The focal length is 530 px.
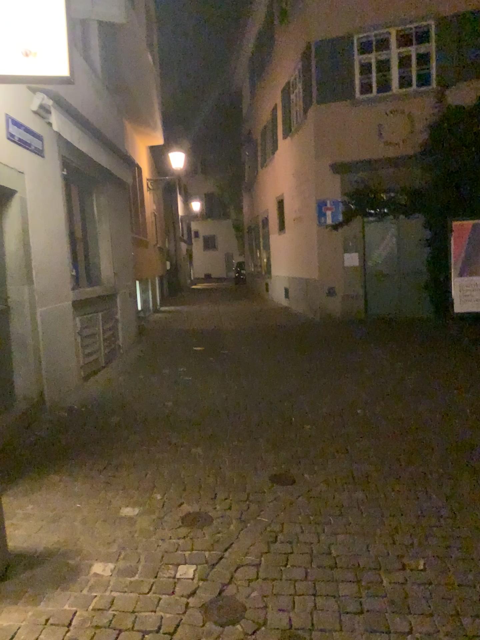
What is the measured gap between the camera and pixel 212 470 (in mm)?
3768

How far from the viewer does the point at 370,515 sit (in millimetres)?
3107

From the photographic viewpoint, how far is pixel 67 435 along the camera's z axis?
4422 mm

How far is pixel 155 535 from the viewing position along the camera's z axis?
2879mm

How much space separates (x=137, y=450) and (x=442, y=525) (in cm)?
224

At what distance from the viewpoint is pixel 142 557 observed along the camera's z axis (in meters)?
2.67

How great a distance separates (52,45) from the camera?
3557 millimetres

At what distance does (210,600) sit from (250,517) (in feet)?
2.51

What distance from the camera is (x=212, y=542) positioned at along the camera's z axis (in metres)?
2.81

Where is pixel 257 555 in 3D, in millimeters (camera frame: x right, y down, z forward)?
(94, 1229, 2697)

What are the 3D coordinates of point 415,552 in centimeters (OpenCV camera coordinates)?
(90, 122, 271)

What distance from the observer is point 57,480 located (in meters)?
3.55

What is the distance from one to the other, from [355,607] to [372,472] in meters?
1.50

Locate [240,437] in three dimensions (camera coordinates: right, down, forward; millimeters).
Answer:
(9, 1039, 4430)

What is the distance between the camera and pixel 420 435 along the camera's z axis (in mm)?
4461
